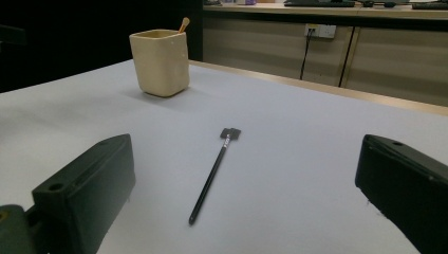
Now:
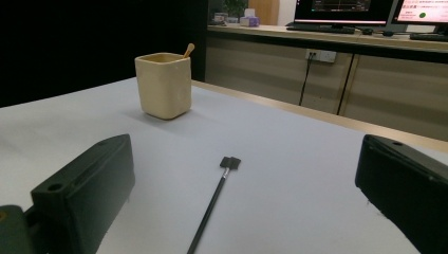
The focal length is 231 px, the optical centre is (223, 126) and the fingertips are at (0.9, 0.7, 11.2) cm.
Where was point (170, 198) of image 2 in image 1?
[172, 168]
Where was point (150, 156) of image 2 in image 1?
[150, 131]
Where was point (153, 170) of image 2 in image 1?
[154, 145]
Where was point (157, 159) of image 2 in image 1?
[158, 134]
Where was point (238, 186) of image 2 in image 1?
[238, 155]
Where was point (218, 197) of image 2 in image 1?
[219, 165]
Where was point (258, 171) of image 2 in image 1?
[258, 140]
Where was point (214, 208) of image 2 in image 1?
[214, 177]
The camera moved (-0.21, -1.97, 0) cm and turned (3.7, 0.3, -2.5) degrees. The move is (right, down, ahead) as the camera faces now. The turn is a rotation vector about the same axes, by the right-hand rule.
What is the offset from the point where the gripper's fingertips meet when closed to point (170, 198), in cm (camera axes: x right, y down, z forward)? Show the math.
Match in image 1: (172, 168)
Lens distortion: small
With the camera's turn undone = (172, 168) rotated by (-3.7, -0.3, 2.5) degrees = (168, 181)
Disparity in y = 181 - 198 = -17 px
Pixels from centre = 181 - 126 = 55 px
Depth = (focal length * move down - pixels from centre * move ahead) / disparity = (231 * (-1.97) - 55 * 0) / (-17) = (-455.07 - 0) / (-17) = -455.07 / (-17) = 26.8 cm
Right of the camera = (x - centre x) * depth / focal length = (170 - 223) * 26.8 / 231 = -6.1 cm
Down from the camera = (y - centre y) * depth / focal length = (198 - 126) * 26.8 / 231 = 8.4 cm
From the fingertips = (right, down, depth) - fingertips = (-6.1, 8.4, 26.8) - (0.9, 0.7, 11.2) = (-7.0, 7.7, 15.6) cm
Would the fingertips close on that exact spot? no
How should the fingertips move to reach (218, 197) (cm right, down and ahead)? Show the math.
Match in image 1: (219, 165)
Lens distortion: small
With the camera's turn undone = (219, 165) rotated by (-3.7, -0.3, 2.5) degrees = (216, 180)
Disparity in y = 180 - 197 = -17 px
Pixels from centre = 180 - 126 = 54 px
Depth = (focal length * move down - pixels from centre * move ahead) / disparity = (231 * (-1.97) - 54 * 0) / (-17) = (-455.07 - 0) / (-17) = -455.07 / (-17) = 26.8 cm
Right of the camera = (x - centre x) * depth / focal length = (218 - 223) * 26.8 / 231 = -0.6 cm
Down from the camera = (y - centre y) * depth / focal length = (197 - 126) * 26.8 / 231 = 8.2 cm
From the fingertips = (right, down, depth) - fingertips = (-0.6, 8.2, 26.8) - (0.9, 0.7, 11.2) = (-1.5, 7.5, 15.6) cm
Would the fingertips close on that exact spot? no
